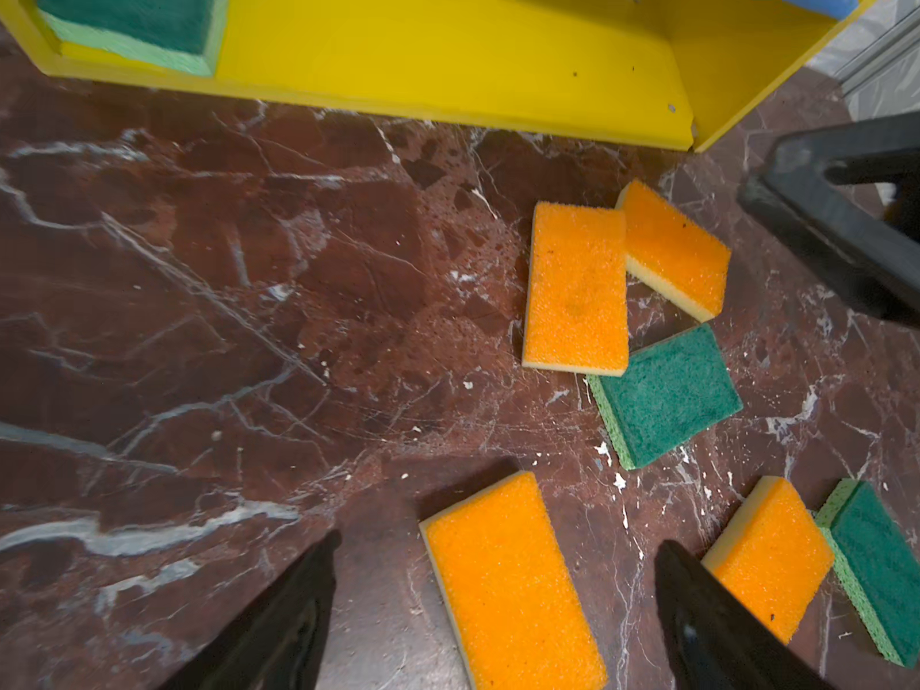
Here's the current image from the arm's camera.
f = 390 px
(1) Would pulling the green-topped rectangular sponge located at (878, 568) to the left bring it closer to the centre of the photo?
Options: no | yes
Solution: yes
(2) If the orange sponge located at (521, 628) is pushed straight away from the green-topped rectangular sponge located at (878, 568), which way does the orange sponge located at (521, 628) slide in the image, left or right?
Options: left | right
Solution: left
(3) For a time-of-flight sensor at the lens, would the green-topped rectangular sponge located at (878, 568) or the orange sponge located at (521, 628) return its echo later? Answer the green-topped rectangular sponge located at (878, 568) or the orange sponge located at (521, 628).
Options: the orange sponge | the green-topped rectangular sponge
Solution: the green-topped rectangular sponge
